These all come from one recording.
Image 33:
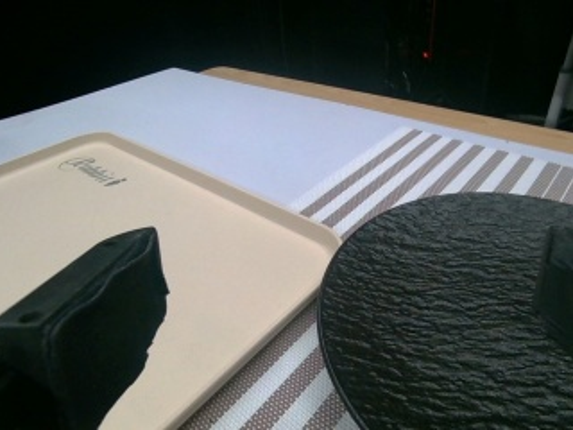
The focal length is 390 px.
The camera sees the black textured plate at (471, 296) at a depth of 8.3 inches.
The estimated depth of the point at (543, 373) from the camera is 6.7 inches.
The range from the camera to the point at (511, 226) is 9.7 inches.
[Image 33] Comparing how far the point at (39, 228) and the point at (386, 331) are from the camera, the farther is the point at (39, 228).
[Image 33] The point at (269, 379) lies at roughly 7.8 inches from the camera.
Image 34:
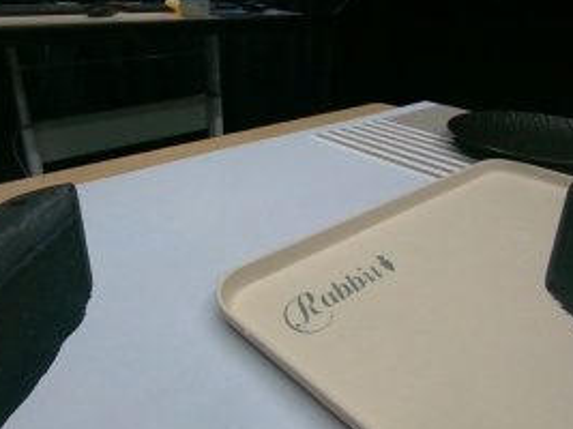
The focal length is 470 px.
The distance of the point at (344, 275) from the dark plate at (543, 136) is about 16.5 inches.
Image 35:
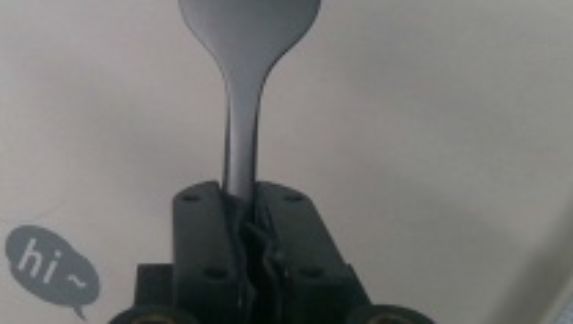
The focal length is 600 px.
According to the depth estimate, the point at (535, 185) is 6.5 inches from the camera.
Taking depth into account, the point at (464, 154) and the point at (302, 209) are 3.3 inches apart.
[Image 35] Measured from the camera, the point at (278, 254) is 3.3 inches away.
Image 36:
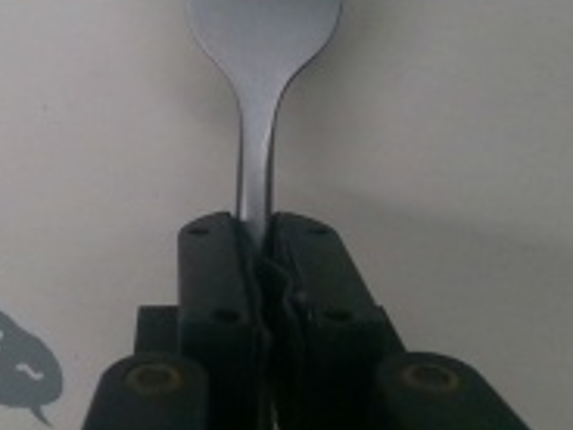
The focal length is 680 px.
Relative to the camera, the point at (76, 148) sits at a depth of 5.0 inches.
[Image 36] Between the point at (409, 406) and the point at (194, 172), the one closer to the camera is the point at (409, 406).
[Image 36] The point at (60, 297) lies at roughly 5.0 inches from the camera.
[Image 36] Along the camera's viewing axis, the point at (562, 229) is 4.6 inches out.
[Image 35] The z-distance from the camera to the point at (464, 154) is 6.6 inches.
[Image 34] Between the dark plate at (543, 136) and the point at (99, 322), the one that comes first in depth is the point at (99, 322).
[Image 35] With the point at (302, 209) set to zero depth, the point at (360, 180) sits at 2.8 inches.
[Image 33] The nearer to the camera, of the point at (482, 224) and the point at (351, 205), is the point at (482, 224).
